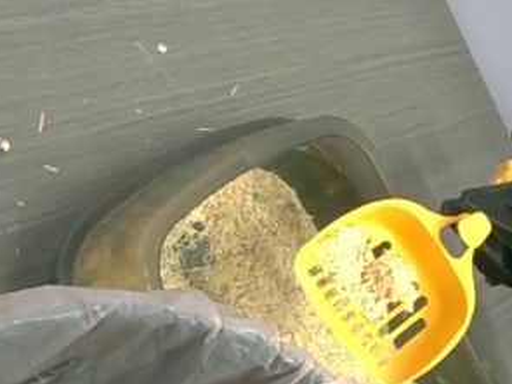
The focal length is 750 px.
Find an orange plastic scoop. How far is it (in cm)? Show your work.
Pixel: (380, 266)
Edge pixels: (349, 212), (464, 332)
Apparent size = √((464 − 349)² + (332 − 212)²) = 166 px
Actual size ≈ 10.4 cm
Depth = focal length × actual size / apparent size = 750 × 10.4 / 166 = 47.0 cm
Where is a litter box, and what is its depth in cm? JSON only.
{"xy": [315, 153], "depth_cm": 52.3}
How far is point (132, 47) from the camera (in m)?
0.549
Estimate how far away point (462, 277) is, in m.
0.480
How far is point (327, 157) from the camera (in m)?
0.527
